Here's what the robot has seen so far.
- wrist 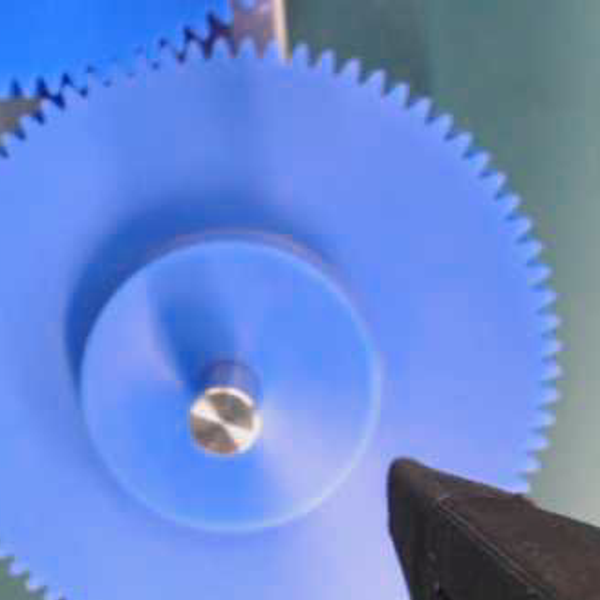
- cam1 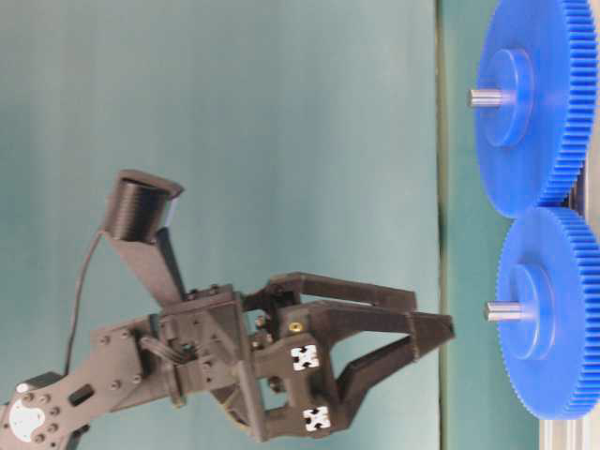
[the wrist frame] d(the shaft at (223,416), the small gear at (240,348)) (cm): 2.0
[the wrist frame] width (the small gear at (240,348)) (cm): 5.7
